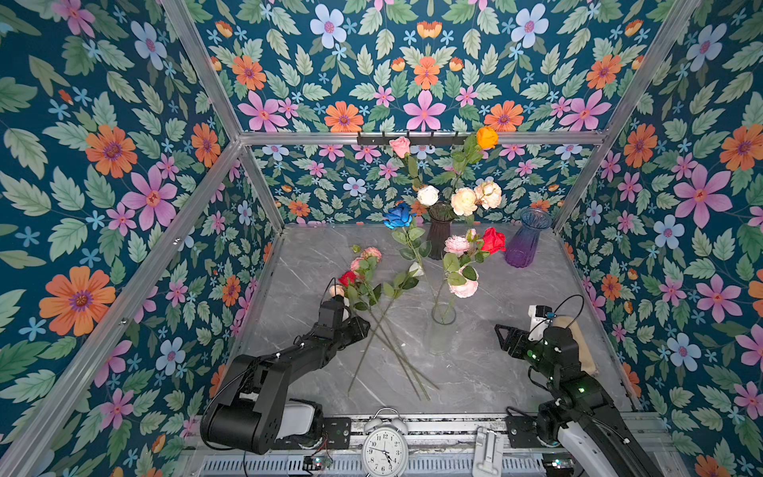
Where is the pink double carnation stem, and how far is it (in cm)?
(462, 278), 64.0 cm
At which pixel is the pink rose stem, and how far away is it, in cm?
(400, 146), 84.5 cm
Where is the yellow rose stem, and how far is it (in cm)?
(487, 137), 86.1 cm
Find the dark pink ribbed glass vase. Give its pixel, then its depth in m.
(439, 214), 0.930 m
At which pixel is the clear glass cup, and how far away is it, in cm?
(443, 316), 78.9 cm
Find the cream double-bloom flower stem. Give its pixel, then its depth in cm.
(465, 200), 77.6 cm
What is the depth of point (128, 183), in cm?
59.9
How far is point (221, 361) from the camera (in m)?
0.897
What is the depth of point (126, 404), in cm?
59.3
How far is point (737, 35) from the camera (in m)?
0.592
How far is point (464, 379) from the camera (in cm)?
84.3
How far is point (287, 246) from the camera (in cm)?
116.6
